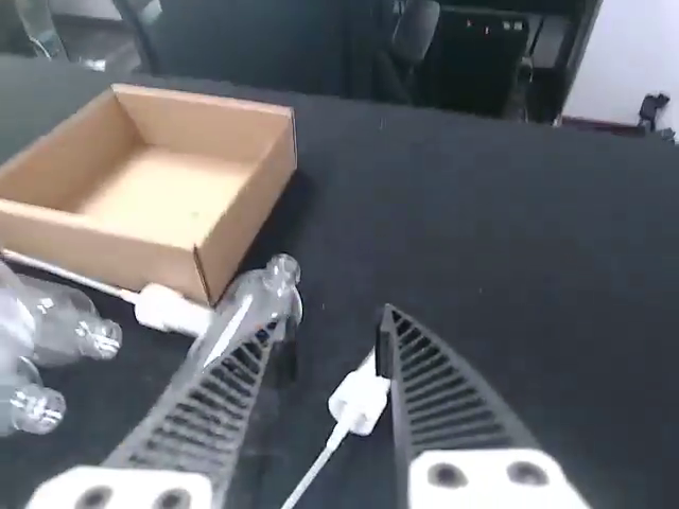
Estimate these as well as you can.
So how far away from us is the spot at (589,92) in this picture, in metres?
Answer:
1.551m.
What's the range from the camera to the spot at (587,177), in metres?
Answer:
I'd estimate 0.345m.
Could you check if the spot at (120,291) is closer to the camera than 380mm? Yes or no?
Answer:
Yes.
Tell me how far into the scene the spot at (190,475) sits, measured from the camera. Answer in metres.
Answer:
Roughly 0.077m.
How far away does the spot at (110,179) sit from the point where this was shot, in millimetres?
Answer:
360mm, roughly.
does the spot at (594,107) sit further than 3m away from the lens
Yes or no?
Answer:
No.
